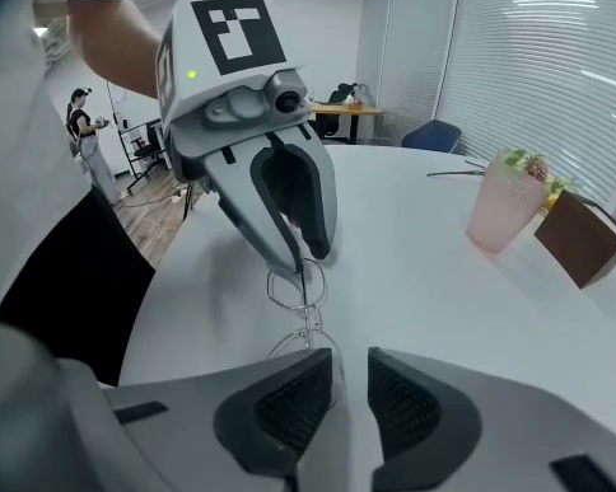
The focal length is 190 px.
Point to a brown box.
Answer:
(588, 238)

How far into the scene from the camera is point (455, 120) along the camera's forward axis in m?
0.770

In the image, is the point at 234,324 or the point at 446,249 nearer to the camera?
the point at 234,324

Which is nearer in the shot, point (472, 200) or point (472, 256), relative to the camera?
point (472, 256)

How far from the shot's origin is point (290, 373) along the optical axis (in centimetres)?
7.7

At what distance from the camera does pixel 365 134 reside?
2.321m

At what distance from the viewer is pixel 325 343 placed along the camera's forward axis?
0.128 meters

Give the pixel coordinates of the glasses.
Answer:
(297, 303)

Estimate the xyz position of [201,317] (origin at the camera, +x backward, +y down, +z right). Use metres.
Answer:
(-0.153, 0.058, -0.092)

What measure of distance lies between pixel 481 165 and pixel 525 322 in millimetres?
567

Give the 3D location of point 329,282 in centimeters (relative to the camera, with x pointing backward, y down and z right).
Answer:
(-16.8, 3.3, 1.8)

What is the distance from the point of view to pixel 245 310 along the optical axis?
0.508ft

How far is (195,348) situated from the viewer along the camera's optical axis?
0.133 meters

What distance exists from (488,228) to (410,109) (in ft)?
5.261

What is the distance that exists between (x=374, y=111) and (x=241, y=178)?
1.926 metres

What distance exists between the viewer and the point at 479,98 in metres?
0.571

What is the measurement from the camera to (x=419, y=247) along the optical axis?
19.0cm

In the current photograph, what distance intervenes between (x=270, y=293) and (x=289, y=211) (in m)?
0.074

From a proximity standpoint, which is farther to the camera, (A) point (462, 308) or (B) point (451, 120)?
(B) point (451, 120)

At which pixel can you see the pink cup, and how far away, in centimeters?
[504, 207], 13.4 centimeters
